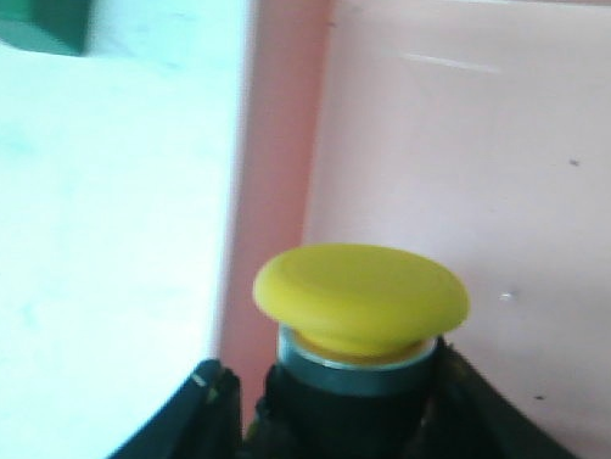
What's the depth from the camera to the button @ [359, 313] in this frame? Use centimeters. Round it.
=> 10 centimeters
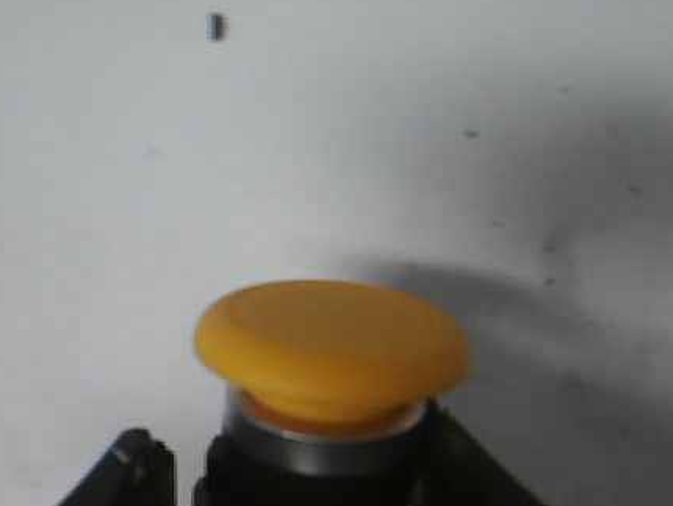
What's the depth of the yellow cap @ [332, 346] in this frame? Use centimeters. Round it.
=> 10 centimeters
